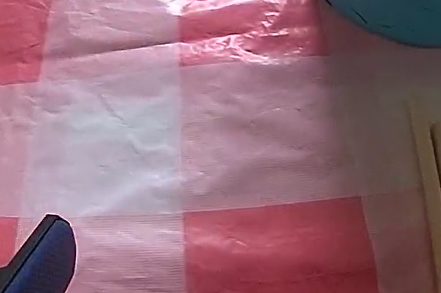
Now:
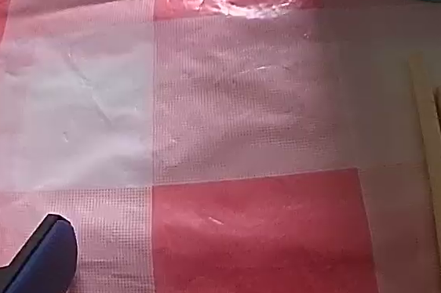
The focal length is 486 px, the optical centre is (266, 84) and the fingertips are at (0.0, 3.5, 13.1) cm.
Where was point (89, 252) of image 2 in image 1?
[127, 270]
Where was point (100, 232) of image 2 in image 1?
[137, 252]
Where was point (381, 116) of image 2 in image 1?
[382, 150]
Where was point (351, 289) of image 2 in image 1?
out of view
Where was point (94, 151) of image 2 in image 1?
[130, 182]
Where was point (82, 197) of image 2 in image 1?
[120, 221]
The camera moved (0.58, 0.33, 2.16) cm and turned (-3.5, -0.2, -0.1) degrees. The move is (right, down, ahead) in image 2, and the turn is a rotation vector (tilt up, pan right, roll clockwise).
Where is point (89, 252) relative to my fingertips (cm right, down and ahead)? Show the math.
In image 1: (127, 270)
Lens distortion: too large to triangulate
Depth ≈ 11.9 cm
Right of the camera ≈ -4.7 cm
Down from the camera ≈ 4.5 cm
Offset = (right, down, depth) - fingertips = (-4.7, 4.5, 11.9) - (0.0, 3.5, 13.1) = (-4.7, 1.0, -1.2) cm
Between the fingers? maybe
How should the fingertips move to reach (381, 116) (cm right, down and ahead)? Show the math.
In image 1: (382, 150)
Lens distortion: small
With the camera's turn undone = (382, 150) rotated by (3.5, 0.2, 0.1) degrees = (383, 120)
Parallax in y = 120 - 116 = 4 px, too small to triangulate
Depth ≈ 14.1 cm
Right of the camera = (x - centre x) · depth / focal length = (381 - 266) · 14.1 / 486 = 3.3 cm
Down from the camera = (y - centre y) · depth / focal length = (116 - 84) · 14.1 / 486 = 0.9 cm
Offset = (right, down, depth) - fingertips = (3.3, 0.9, 14.1) - (0.0, 3.5, 13.1) = (3.3, -2.6, 1.0) cm
Between the fingers? no
